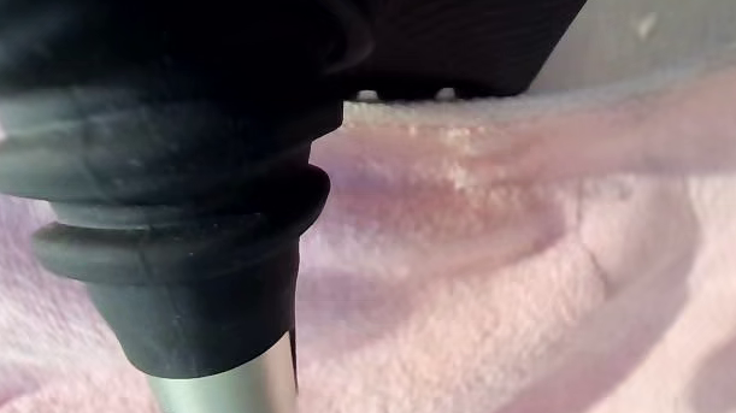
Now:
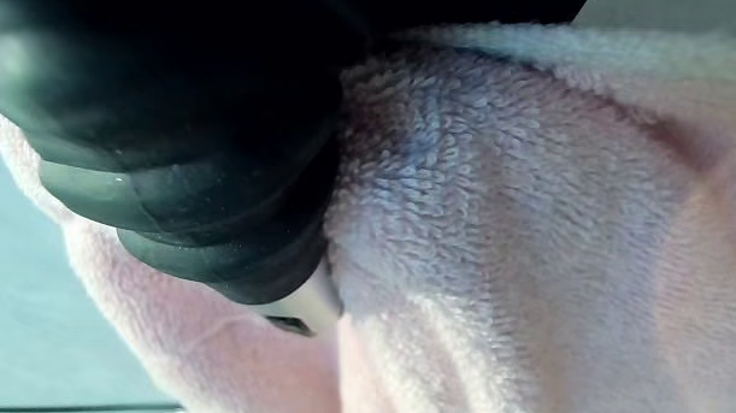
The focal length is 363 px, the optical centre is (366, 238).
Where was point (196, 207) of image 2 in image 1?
on the gripper
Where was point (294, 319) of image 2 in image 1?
on the gripper
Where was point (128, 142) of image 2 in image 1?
on the gripper
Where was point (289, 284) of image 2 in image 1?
on the gripper
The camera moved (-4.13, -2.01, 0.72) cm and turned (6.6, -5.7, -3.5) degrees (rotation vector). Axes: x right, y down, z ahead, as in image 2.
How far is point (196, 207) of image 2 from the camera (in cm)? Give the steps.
In image 1: it moves with the camera, so can't triangulate
Depth by eye ≈ 5.5 cm
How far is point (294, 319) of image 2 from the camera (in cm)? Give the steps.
In image 1: it moves with the camera, so can't triangulate
Depth by eye ≈ 8.2 cm
